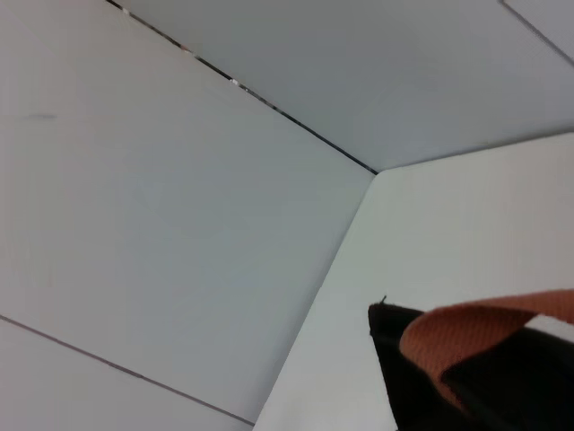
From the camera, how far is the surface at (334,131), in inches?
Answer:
approx. 30.1 inches
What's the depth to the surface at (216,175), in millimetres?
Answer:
approx. 760 millimetres
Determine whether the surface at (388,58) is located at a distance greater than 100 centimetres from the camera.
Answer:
no
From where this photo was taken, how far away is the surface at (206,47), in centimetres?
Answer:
approx. 72.4 centimetres
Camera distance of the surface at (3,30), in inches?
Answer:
approx. 26.9 inches
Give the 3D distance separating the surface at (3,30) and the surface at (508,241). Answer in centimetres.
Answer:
approx. 64.0 centimetres
